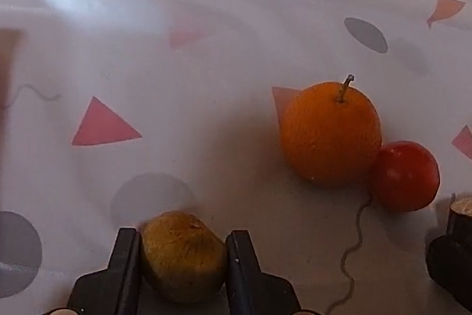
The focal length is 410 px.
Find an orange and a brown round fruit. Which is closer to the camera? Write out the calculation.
Orange: at (330, 128), depth: about 13.3 cm
Brown round fruit: at (185, 260), depth: about 10.5 cm
Compare the depths: 10.5 < 13.3
Answer: brown round fruit
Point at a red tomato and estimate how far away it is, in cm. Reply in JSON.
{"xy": [404, 173], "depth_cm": 13.6}
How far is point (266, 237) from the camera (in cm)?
13.4
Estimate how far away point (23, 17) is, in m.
0.193
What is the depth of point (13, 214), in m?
0.126
